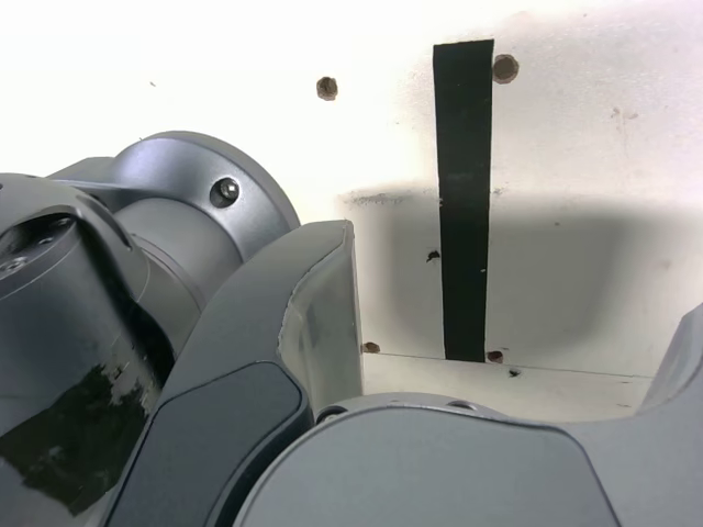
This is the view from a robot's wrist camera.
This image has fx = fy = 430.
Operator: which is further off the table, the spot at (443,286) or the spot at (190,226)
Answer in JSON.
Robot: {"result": "spot at (190,226)"}
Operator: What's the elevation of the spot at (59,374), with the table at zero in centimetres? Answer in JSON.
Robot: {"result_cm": 10.9}
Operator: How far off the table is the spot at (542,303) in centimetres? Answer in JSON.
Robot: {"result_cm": 0.0}
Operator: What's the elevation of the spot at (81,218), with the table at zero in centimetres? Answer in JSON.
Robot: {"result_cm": 7.9}
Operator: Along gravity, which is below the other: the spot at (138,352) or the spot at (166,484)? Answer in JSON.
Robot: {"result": "spot at (138,352)"}
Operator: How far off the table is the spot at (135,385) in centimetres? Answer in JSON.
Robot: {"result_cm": 9.4}
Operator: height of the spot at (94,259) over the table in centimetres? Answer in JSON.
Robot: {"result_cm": 8.2}
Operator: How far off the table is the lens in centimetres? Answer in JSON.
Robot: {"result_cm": 16.7}
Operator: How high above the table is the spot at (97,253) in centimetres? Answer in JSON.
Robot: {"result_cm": 8.1}
